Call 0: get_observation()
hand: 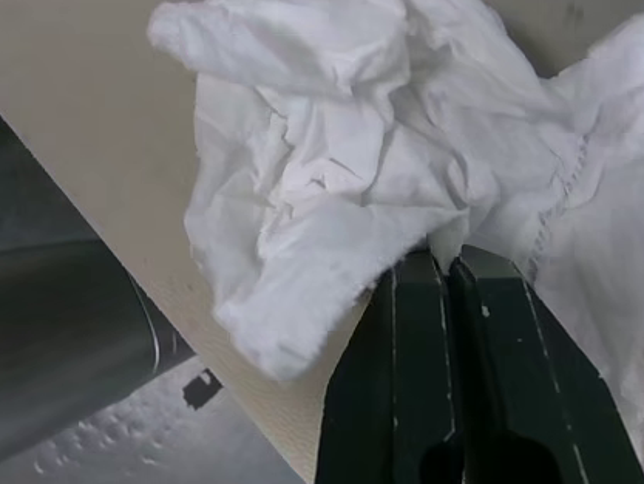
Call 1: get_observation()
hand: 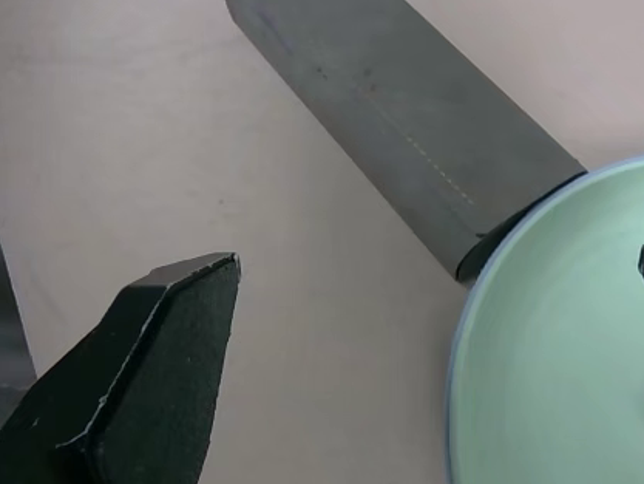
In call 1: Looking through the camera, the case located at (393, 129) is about 0.18 m away.
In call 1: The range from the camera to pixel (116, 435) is 0.06 m.
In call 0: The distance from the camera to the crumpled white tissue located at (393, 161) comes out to 0.09 m.
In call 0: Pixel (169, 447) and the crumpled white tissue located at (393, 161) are 0.83 m apart.
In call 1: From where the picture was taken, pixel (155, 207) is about 0.20 m away.
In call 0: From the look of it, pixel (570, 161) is 0.10 m from the camera.
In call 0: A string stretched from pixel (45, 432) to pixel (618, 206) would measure 0.28 m.
